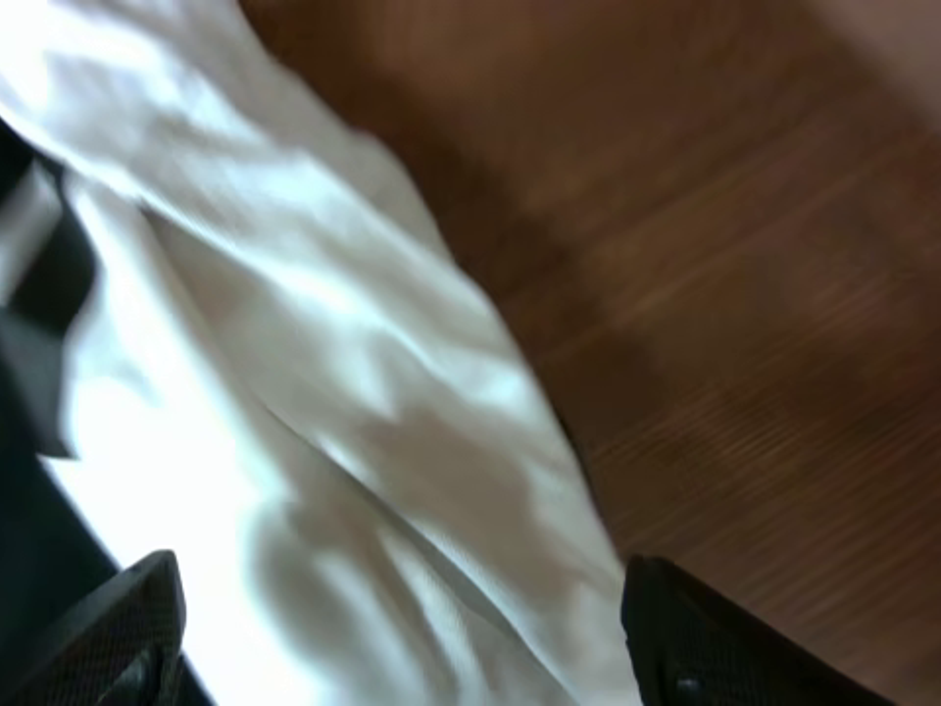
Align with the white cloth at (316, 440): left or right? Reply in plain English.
Left, that's it.
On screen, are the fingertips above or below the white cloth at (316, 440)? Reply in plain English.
The fingertips appear below the white cloth at (316, 440) in the photo.
